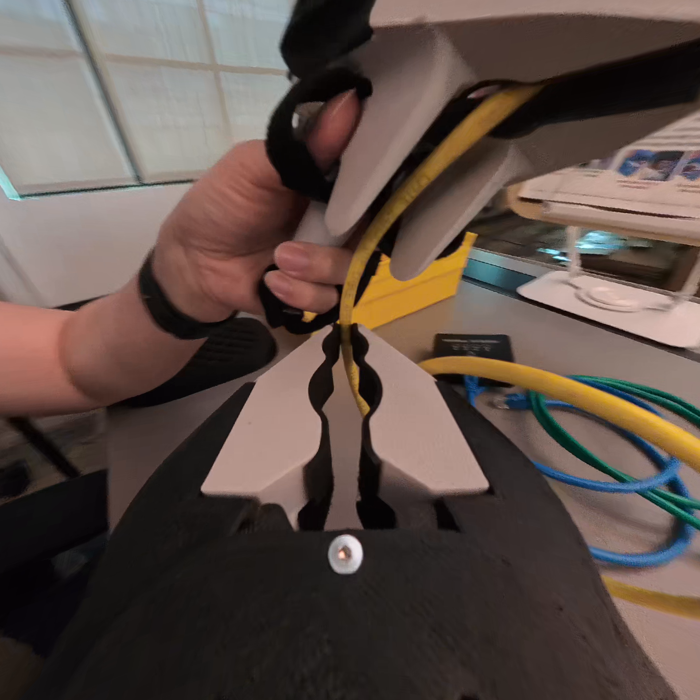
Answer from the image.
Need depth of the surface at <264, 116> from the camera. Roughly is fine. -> ~98 in
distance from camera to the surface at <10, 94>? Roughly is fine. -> ~67 in
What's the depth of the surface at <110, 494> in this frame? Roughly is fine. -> ~9 in
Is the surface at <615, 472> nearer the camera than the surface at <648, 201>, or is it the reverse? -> the surface at <615, 472>
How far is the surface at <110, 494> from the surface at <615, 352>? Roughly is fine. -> ~22 in
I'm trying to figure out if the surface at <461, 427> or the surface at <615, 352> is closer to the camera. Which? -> the surface at <461, 427>
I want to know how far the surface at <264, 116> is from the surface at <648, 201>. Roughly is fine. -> ~118 in
